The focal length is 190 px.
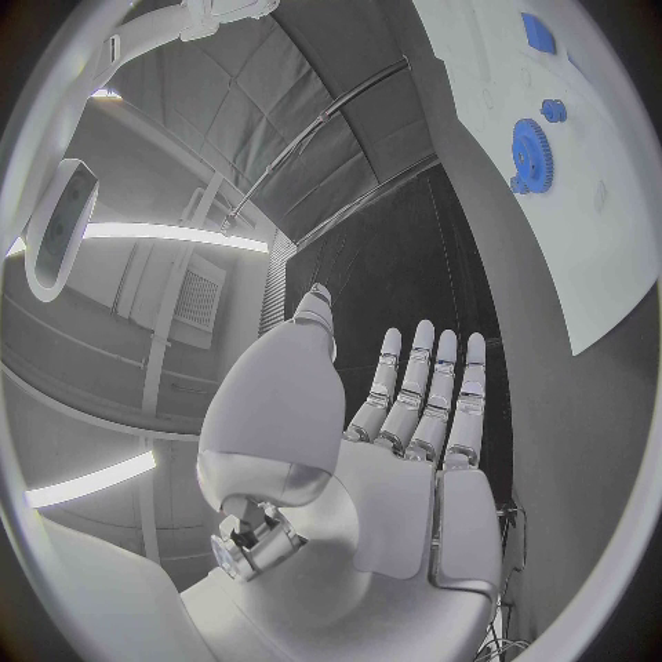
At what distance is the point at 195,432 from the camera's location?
139.6 cm

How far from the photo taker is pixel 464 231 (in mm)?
623

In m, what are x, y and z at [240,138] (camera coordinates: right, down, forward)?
(-0.543, -0.898, 0.803)

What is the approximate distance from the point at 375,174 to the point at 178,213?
2166mm

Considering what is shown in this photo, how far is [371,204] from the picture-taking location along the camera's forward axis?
3.161 ft

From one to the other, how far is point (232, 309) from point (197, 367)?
0.646m

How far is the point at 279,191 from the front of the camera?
1111mm

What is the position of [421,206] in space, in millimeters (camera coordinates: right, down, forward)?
(410, -473, 764)

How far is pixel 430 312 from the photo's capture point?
2.176 feet

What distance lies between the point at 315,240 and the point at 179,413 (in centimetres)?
180.5

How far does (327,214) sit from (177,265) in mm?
1525

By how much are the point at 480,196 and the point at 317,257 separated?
3.171 feet

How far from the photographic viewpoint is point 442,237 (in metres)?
0.678

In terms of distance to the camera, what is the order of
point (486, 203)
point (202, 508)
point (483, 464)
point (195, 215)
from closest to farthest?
point (486, 203) < point (483, 464) < point (202, 508) < point (195, 215)

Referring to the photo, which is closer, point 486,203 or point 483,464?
point 486,203

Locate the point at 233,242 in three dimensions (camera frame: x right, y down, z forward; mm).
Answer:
(-862, -616, 1427)

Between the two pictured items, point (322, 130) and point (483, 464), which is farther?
point (322, 130)

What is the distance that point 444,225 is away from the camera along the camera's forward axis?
2.226 feet

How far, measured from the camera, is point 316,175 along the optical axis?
1.017 metres

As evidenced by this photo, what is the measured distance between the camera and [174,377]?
56.79 inches

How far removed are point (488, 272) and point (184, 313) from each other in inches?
87.78

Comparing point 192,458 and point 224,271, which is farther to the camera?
point 224,271

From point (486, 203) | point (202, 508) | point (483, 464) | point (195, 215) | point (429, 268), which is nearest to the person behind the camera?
point (486, 203)
